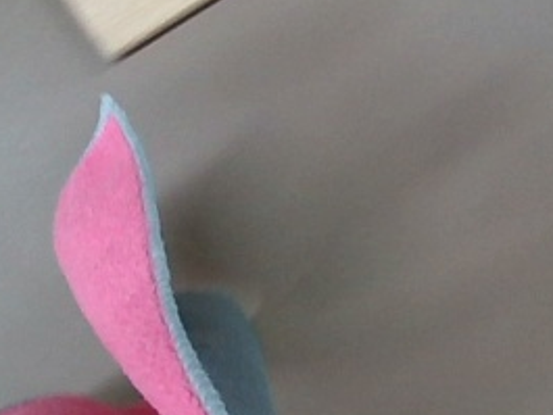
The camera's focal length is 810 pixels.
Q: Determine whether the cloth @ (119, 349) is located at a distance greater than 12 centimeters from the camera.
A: yes
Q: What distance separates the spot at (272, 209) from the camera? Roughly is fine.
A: around 52 centimeters
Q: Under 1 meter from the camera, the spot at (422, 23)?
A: yes
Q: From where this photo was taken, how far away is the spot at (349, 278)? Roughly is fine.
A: around 53 centimeters
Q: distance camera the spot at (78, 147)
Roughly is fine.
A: around 50 centimeters
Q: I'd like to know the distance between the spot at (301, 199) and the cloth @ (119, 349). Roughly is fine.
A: around 32 centimeters
